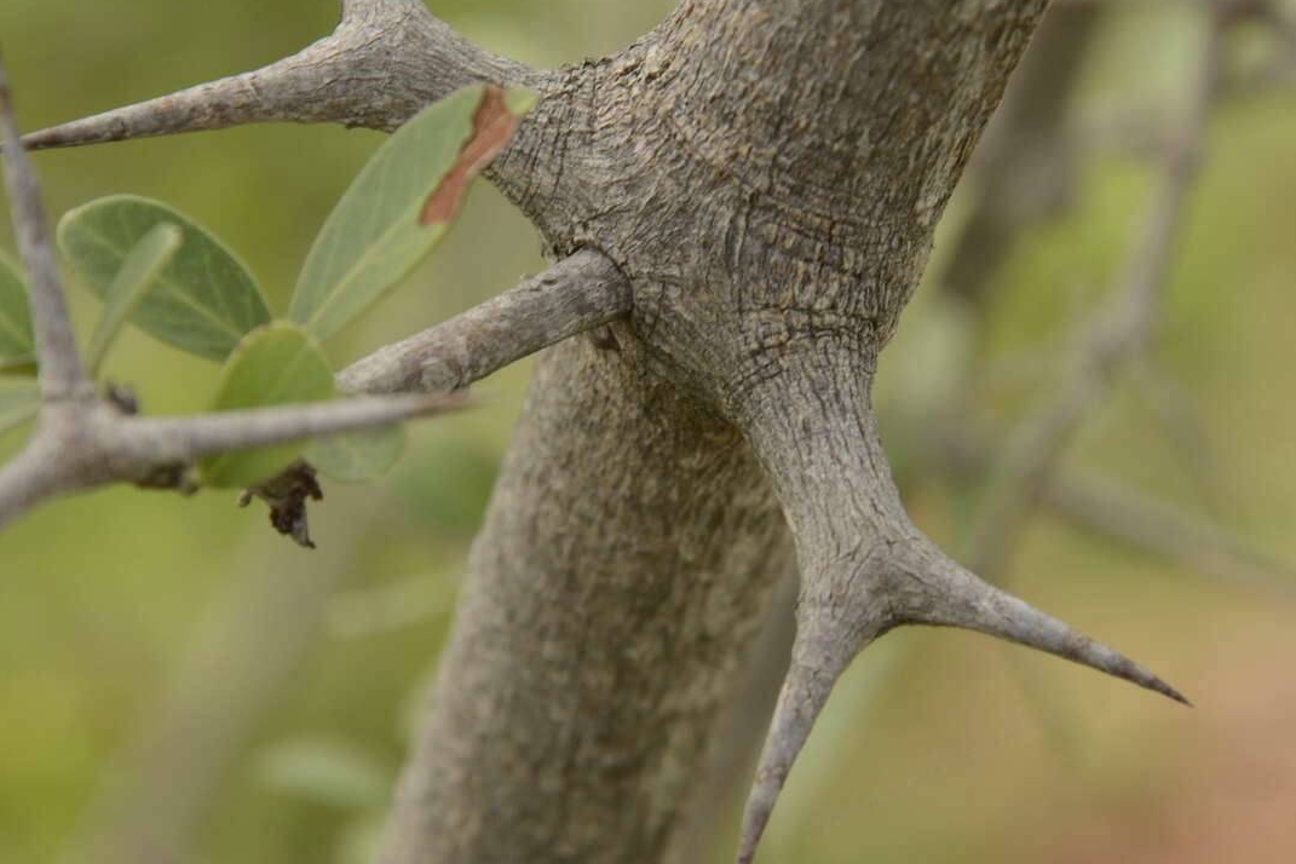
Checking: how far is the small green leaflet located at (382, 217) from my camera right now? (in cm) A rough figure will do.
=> 29 cm.
